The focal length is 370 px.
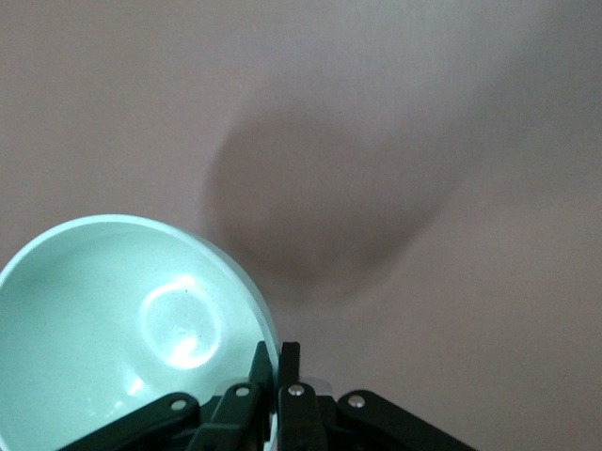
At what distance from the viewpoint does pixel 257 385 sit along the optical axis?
121mm

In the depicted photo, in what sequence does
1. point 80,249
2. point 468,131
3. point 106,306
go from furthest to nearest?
1. point 468,131
2. point 106,306
3. point 80,249

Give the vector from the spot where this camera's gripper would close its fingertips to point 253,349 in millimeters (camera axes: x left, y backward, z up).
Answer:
(14, -19, -2)

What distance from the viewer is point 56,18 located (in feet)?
0.790

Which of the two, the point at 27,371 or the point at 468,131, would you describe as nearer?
the point at 27,371

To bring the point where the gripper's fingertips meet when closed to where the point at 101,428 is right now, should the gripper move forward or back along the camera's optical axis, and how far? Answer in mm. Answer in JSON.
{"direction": "back", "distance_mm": 65}

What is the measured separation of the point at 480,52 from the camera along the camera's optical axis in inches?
7.89

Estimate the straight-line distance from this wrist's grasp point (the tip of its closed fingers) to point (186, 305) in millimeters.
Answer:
59

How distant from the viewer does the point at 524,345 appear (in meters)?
0.238

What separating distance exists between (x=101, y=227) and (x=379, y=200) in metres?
0.157

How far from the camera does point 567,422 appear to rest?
0.809 ft

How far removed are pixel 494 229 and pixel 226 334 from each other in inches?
6.73

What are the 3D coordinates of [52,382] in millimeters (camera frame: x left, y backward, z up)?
(115, -165, -72)

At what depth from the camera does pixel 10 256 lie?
0.300 m

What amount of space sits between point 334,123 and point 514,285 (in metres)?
0.153

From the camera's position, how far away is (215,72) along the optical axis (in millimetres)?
230

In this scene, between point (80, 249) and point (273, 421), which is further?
point (80, 249)

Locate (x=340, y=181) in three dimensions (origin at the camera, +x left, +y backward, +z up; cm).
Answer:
(-2.4, -23.4, 2.9)

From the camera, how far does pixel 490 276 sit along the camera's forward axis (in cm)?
23.2

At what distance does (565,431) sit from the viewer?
0.248 meters

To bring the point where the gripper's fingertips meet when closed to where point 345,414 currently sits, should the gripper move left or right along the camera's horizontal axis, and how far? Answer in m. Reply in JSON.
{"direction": "right", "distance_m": 0.023}

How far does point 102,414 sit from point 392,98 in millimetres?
230

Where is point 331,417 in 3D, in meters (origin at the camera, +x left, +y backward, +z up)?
(-0.009, -0.110, -0.058)

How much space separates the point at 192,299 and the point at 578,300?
9.15 inches

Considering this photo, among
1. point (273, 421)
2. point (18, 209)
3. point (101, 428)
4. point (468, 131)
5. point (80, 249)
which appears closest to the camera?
point (101, 428)

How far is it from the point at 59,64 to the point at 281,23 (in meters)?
0.160

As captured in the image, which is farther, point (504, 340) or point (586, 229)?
point (504, 340)
